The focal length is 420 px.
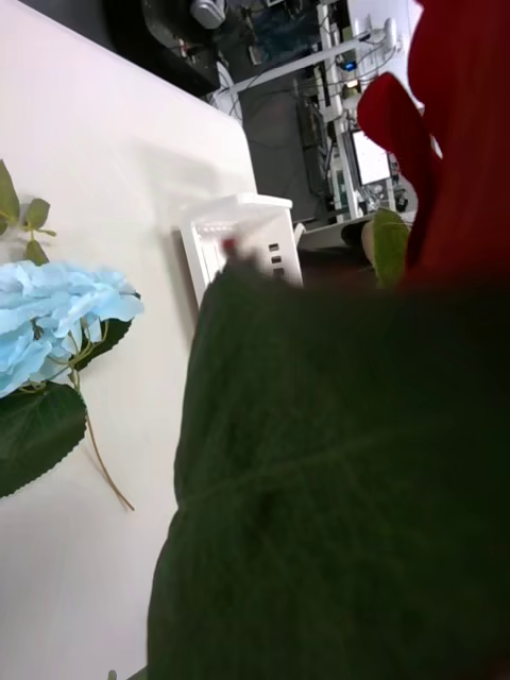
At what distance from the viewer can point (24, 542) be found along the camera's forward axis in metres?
0.353

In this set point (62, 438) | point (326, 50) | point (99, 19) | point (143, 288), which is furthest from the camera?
point (326, 50)

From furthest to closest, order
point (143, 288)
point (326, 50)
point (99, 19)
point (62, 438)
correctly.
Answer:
point (326, 50)
point (99, 19)
point (143, 288)
point (62, 438)

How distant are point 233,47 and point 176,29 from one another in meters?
1.126

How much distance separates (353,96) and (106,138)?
9.238 ft

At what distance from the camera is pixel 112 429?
1.528 ft

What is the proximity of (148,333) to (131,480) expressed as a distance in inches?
7.28

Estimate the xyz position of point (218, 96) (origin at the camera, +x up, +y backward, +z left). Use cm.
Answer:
(149.7, -253.1, 21.1)

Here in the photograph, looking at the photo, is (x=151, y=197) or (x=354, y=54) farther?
(x=354, y=54)

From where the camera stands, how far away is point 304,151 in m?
4.365

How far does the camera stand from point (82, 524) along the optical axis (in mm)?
412

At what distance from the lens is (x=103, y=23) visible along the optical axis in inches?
68.16

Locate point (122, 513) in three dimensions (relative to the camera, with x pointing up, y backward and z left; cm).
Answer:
(-19.5, -46.5, 14.6)

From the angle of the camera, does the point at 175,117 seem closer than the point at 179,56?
Yes

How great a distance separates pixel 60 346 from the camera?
31.7cm

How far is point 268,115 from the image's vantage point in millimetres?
3426

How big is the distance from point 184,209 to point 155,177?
79 mm

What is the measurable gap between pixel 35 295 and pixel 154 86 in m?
0.480

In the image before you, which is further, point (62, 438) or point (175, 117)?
point (175, 117)

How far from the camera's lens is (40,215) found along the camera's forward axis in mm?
402

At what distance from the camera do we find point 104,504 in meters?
0.441

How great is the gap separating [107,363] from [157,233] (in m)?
0.218

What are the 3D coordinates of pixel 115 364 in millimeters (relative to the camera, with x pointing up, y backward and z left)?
(-29, -483, 160)
